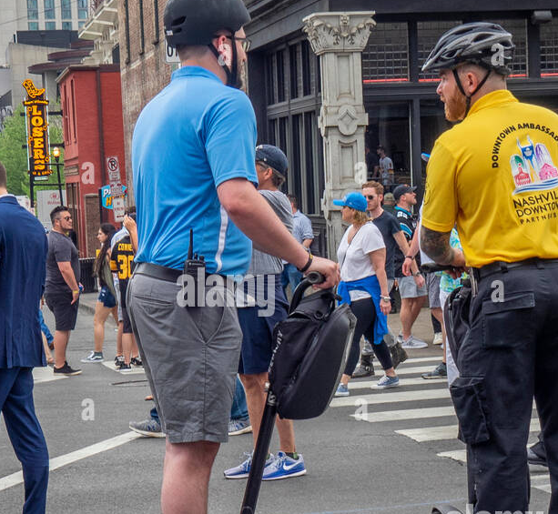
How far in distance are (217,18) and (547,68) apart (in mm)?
17282

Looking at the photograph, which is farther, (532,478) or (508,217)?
(532,478)

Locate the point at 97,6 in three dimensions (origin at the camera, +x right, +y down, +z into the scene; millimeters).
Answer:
(-7983, -10994, 56184)

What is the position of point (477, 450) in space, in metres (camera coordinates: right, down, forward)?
(0.69, 0.68, 4.41)

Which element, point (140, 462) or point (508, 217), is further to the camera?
point (140, 462)

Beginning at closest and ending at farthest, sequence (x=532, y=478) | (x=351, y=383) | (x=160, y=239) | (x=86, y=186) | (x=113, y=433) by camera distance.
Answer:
(x=160, y=239), (x=532, y=478), (x=113, y=433), (x=351, y=383), (x=86, y=186)

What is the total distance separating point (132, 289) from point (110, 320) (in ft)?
67.2

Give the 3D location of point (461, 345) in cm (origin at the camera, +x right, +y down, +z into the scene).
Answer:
(65, 31, 449)

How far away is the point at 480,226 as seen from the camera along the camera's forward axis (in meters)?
4.43

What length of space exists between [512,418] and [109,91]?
147ft

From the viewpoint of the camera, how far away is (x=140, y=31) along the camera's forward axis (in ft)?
122

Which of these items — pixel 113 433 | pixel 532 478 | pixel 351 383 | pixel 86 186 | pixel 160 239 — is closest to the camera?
pixel 160 239

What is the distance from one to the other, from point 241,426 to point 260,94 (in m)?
15.0

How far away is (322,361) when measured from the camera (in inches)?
156

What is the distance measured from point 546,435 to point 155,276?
5.01ft

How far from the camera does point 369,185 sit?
44.5 feet

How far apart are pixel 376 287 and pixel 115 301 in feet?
17.4

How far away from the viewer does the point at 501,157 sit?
174 inches

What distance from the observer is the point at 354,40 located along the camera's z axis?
19.8 meters

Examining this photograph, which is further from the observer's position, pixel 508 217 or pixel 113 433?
pixel 113 433

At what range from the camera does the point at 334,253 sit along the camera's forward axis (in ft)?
66.9

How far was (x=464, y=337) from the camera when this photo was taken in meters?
4.51

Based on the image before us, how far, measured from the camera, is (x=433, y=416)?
33.8ft
